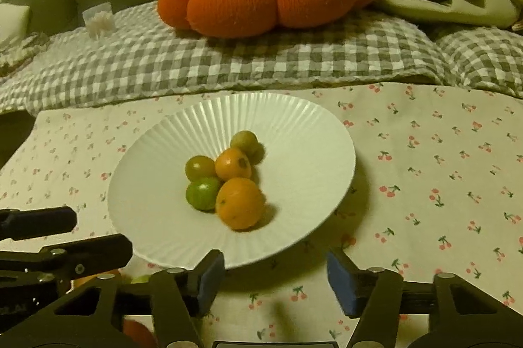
If the gripper is at the image centre, which way, right or left, must it move in the image to reach the cherry-print cloth at <467, 192>? right
Moving the white ribbed plate at <140, 184> away from the photo's centre by pushing: which side is the pusher on, right or left? right
